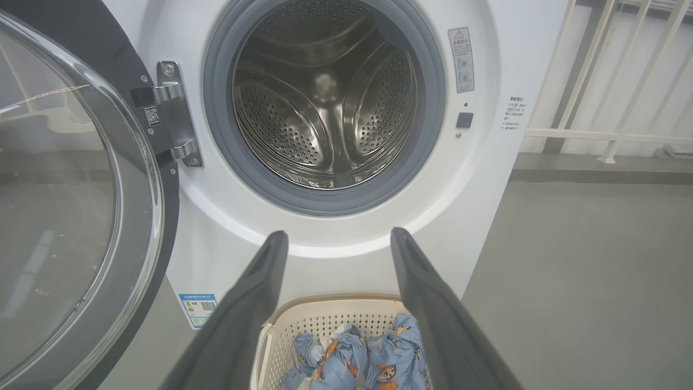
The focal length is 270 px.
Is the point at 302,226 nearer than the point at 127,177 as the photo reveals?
No

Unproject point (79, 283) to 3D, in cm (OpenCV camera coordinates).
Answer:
(-24.5, 8.6, 22.9)

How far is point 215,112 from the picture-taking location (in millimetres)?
342

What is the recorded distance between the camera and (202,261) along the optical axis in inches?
17.51

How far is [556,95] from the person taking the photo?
1245 millimetres

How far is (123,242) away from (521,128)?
0.505 metres

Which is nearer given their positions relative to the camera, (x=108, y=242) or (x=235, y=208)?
(x=108, y=242)

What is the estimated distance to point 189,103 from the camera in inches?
13.06

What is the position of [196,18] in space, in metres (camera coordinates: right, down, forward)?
(-0.171, -0.197, 0.291)

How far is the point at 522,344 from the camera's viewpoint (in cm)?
54.9

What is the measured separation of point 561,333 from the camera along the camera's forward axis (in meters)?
0.571

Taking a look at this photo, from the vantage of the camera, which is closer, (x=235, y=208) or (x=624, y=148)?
(x=235, y=208)

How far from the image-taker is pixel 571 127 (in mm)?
1313

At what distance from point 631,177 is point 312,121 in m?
1.667

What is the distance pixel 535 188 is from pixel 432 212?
105.5 centimetres

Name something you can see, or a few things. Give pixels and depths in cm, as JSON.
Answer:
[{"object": "clothes", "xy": [357, 357], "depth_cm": 41.6}]

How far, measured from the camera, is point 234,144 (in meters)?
0.366

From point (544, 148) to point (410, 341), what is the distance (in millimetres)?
1529
